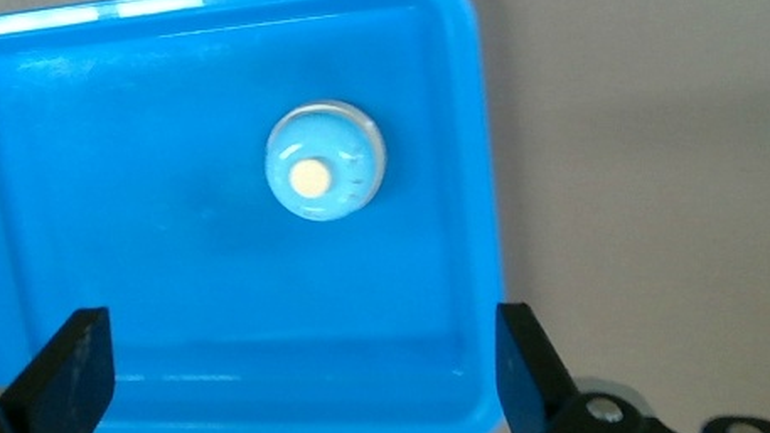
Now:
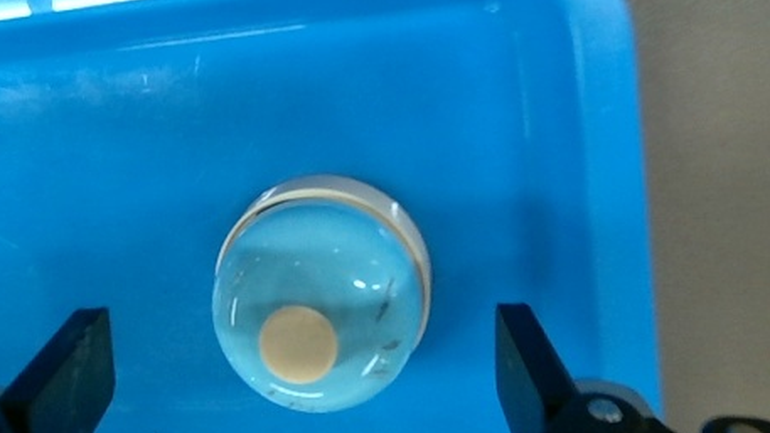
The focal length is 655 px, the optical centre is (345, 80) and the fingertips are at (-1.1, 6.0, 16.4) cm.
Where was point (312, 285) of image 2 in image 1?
[317, 149]
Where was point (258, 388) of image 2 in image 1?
[289, 206]
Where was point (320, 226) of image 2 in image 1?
[322, 122]
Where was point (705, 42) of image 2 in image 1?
[529, 27]
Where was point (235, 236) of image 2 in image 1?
[277, 129]
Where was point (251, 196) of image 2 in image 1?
[286, 110]
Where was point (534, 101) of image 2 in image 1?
[434, 61]
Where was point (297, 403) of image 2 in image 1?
[310, 215]
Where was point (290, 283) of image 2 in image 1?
[306, 148]
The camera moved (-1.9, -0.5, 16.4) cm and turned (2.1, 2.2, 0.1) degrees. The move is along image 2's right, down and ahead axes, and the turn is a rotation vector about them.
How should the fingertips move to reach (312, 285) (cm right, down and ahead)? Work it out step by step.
Same point in image 1: (317, 149)
Lens distortion: small
Corrected for the turn = (317, 149) rotated by (-2.1, -2.2, -0.1) degrees = (292, 174)
Shift in y = 174 - 285 = -111 px
Pixels from centre = 174 - 80 = 94 px
Depth = (focal length · move down - pixels from centre · move ahead) / shift = (655 · (-0.5) - 94 · 16.4) / (-111) = (-327.5 - 1541.6) / (-111) = -1869.1 / (-111) = 16.8 cm
Right of the camera = (x - centre x) · depth / focal length = (312 - 345) · 16.8 / 655 = -0.8 cm
Down from the camera = (y - centre y) · depth / focal length = (285 - 80) · 16.8 / 655 = 5.3 cm
Offset = (right, down, depth) - fingertips = (-0.8, 5.3, 16.8) - (-1.1, 6.0, 16.4) = (0.3, -0.7, 0.4) cm
Would closing now pinch that exact spot? yes
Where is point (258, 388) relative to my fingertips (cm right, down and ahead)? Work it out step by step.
Same point in image 1: (289, 206)
Lens distortion: small
Corrected for the turn = (289, 206) rotated by (-2.1, -2.2, -0.1) degrees = (263, 232)
Shift in y = 232 - 388 = -156 px
Pixels from centre = 232 - 80 = 152 px
Depth = (focal length · move down - pixels from centre · move ahead) / shift = (655 · (-0.5) - 152 · 16.4) / (-156) = (-327.5 - 2492.8) / (-156) = -2820.3 / (-156) = 18.1 cm
Right of the camera = (x - centre x) · depth / focal length = (258 - 345) · 18.1 / 655 = -2.4 cm
Down from the camera = (y - centre y) · depth / focal length = (388 - 80) · 18.1 / 655 = 8.5 cm
Offset = (right, down, depth) - fingertips = (-2.4, 8.5, 18.1) - (-1.1, 6.0, 16.4) = (-1.3, 2.5, 1.7) cm
Would closing now pinch that exact spot? no
